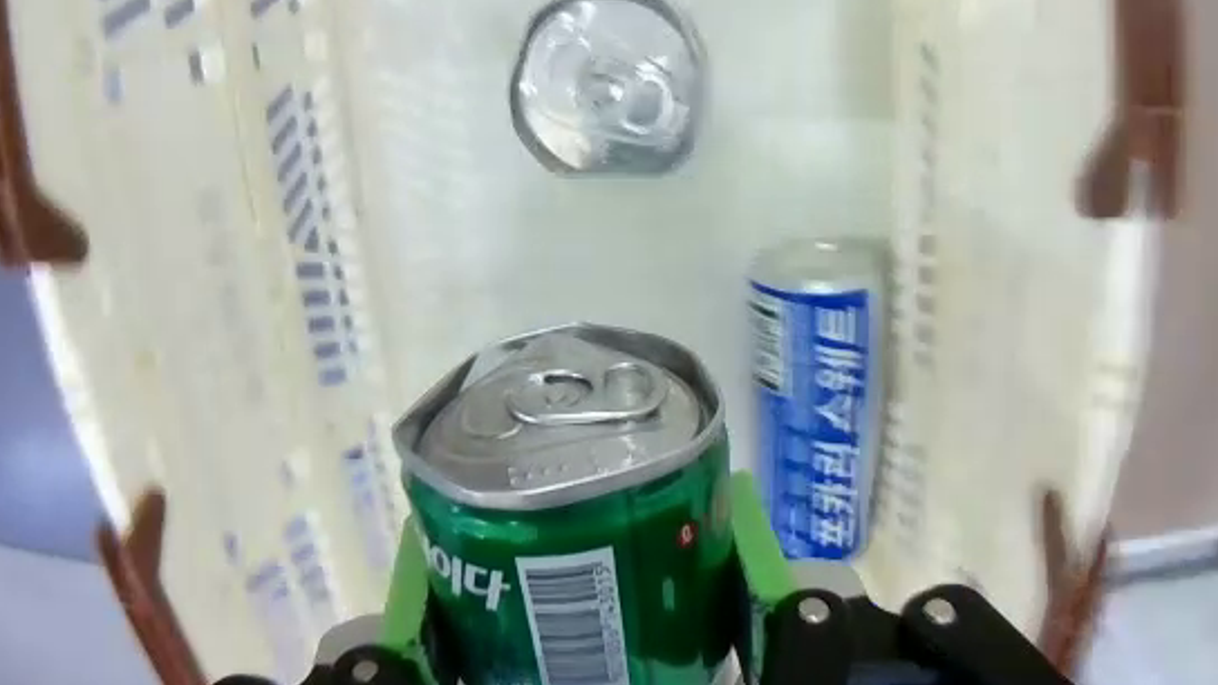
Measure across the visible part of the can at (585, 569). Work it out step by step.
Physical size ~ 4.6 cm
Opposite edges: (438, 601), (732, 539)
Size in the image = sqrt((732 - 438)**2 + (601 - 539)**2) = 300 px
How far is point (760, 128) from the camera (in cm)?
31.7
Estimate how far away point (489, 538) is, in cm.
10.8
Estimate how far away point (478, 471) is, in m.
0.11
